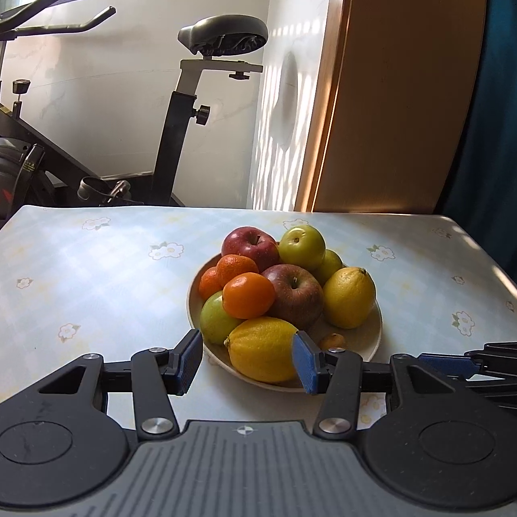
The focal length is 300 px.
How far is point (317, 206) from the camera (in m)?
0.537
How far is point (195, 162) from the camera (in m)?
1.045
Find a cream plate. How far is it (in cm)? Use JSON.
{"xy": [364, 339], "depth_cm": 27.9}
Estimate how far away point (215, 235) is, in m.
0.416
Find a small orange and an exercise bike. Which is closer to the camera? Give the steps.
Small orange: pixel (248, 295), depth ~ 22.7 cm
Exercise bike: pixel (14, 164), depth ~ 62.8 cm
Comparison: 22.7 < 62.8
Closer: small orange
